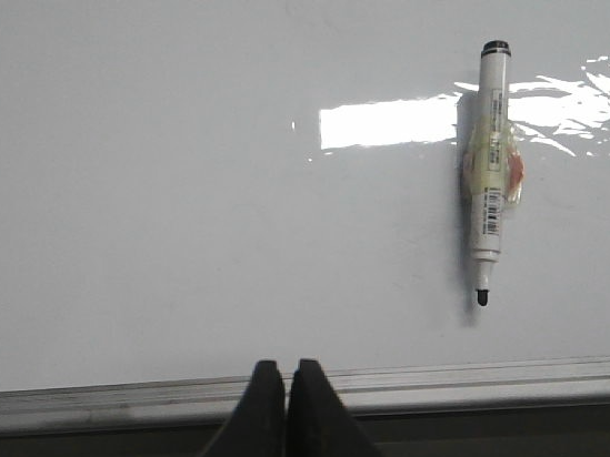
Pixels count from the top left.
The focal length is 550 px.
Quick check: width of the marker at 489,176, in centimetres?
1.7 cm
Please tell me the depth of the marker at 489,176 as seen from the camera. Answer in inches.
10.6 in
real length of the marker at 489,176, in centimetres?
13.9 cm
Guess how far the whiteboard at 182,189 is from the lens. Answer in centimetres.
30.0 cm
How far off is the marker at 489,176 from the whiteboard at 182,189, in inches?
6.3 in
